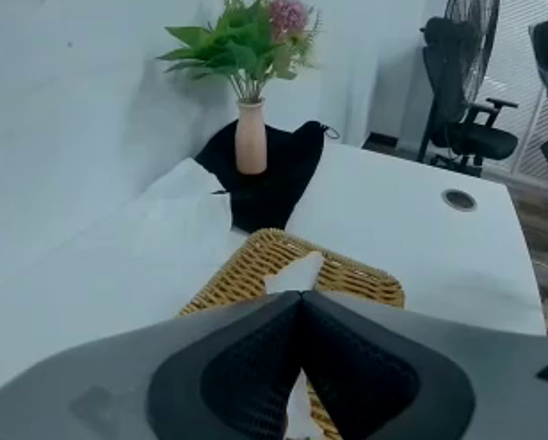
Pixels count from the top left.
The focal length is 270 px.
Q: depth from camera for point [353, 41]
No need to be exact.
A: That's 110 cm.
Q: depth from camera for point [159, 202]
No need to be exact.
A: That's 39 cm.
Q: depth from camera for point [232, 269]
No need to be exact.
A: That's 21 cm.
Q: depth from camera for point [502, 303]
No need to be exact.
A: That's 27 cm.
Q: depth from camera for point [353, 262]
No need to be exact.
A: That's 21 cm.
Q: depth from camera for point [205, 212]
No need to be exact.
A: That's 37 cm.
